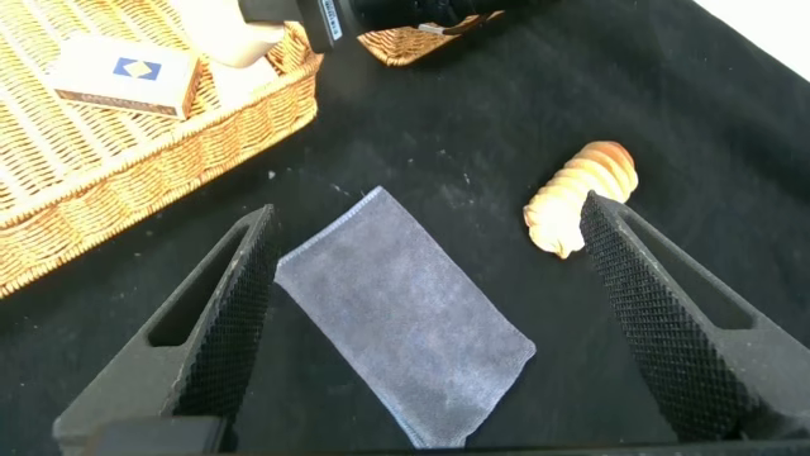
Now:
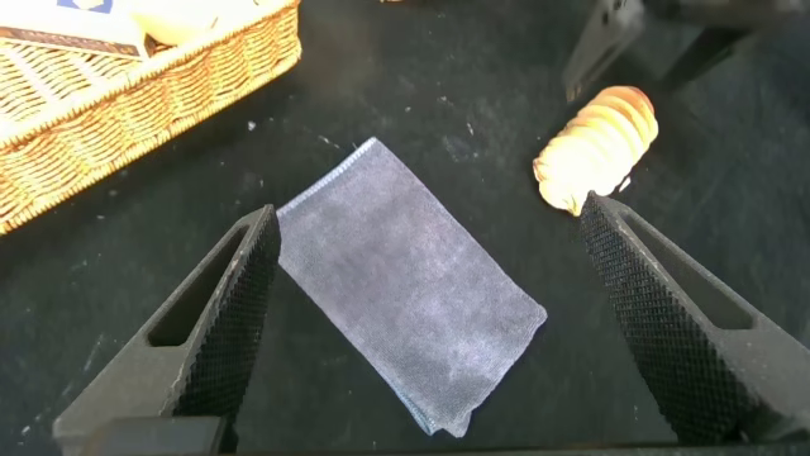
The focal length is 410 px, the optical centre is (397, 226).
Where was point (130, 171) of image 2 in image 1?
[165, 214]
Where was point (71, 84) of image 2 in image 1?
[119, 138]
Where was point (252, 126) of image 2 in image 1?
[272, 174]
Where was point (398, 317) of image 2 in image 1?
[399, 349]
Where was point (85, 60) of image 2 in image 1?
[131, 118]
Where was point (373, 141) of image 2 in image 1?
[380, 189]
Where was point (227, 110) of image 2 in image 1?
[250, 161]
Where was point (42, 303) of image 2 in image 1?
[83, 330]
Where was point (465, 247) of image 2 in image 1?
[460, 286]
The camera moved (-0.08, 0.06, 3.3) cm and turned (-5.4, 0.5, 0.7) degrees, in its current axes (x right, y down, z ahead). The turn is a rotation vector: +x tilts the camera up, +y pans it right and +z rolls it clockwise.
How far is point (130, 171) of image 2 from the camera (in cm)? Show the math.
Match in image 1: (165, 214)
Lens distortion: small
Corrected for the turn = (165, 214) rotated by (5.4, -0.5, -0.7) degrees = (158, 178)
Shift in x = 158 - 130 = 28 px
Pixels from centre = 158 - 397 = -239 px
Depth = (focal length × move right - pixels from centre × move ahead) / shift = (410 × (-0.08) - (-239) × 3.3) / 28 = (-32.8 - (-788.7)) / 28 = 755.9 / 28 = 27.0 cm
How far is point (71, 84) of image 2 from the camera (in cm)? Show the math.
Match in image 1: (119, 138)
Lens distortion: small
Corrected for the turn = (119, 138) rotated by (5.4, -0.5, -0.7) degrees = (105, 100)
Shift in x = 105 - 71 = 34 px
Pixels from centre = 105 - 397 = -292 px
Depth = (focal length × move right - pixels from centre × move ahead) / shift = (410 × (-0.08) - (-292) × 3.3) / 34 = (-32.8 - (-963.6)) / 34 = 930.8 / 34 = 27.4 cm
